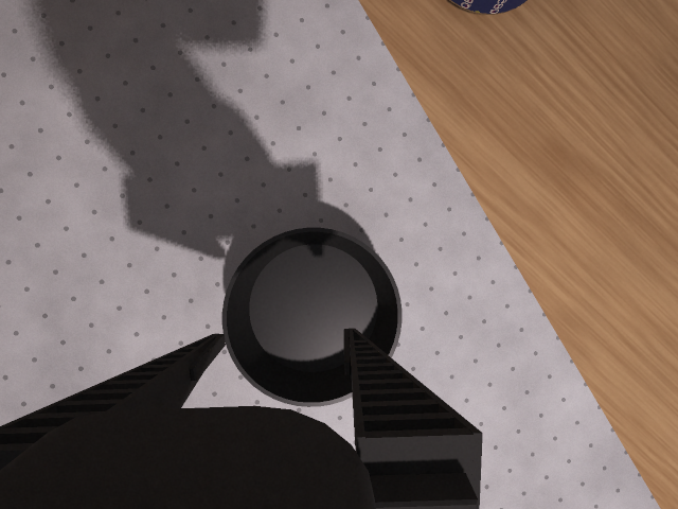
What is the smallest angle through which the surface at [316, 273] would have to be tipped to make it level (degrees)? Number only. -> 0
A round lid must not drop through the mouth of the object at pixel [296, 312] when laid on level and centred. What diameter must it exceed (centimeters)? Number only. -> 9.0
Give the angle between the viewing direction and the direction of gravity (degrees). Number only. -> 4
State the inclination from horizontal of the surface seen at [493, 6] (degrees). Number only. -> 90
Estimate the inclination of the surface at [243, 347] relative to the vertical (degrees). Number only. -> 12
